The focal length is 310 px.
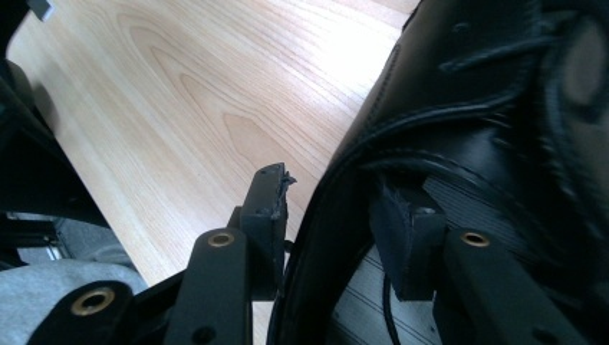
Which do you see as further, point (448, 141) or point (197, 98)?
point (197, 98)

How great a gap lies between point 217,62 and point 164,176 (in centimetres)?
9.4

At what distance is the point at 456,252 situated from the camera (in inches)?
2.60

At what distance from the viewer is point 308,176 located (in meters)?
0.189

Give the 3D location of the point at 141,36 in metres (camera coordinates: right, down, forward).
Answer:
(-0.144, -0.120, 0.274)

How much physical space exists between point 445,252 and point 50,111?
1.236 feet

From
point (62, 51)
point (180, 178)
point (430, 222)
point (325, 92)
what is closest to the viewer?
point (430, 222)

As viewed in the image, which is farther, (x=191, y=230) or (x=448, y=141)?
(x=191, y=230)

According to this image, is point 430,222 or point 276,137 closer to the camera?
point 430,222

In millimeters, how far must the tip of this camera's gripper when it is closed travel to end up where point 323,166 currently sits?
74

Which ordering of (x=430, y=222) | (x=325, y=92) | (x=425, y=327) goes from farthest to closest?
1. (x=325, y=92)
2. (x=425, y=327)
3. (x=430, y=222)

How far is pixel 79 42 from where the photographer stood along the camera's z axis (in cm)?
31.0

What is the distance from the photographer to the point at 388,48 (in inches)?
7.29

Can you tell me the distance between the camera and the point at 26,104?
29.7 centimetres

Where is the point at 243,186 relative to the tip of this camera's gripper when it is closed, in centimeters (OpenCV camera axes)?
(-4.8, 0.3, 9.3)

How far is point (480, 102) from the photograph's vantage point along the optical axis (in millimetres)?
66

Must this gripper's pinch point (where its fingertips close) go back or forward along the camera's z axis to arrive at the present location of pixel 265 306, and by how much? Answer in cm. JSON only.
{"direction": "forward", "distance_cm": 7.1}

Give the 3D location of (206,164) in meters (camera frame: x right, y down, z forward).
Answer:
(-0.069, -0.005, 0.220)

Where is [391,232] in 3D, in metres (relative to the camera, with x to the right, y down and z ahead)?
(0.023, 0.016, 0.081)

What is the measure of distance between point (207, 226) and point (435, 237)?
0.554ft

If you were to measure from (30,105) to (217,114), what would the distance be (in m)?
0.225

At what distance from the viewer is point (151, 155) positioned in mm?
242

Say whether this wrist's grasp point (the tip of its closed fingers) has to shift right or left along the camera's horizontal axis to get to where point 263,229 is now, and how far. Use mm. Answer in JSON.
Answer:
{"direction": "left", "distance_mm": 18}

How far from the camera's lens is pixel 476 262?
0.205 ft

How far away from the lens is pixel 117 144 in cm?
26.0

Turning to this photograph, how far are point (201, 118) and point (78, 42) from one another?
0.194 metres
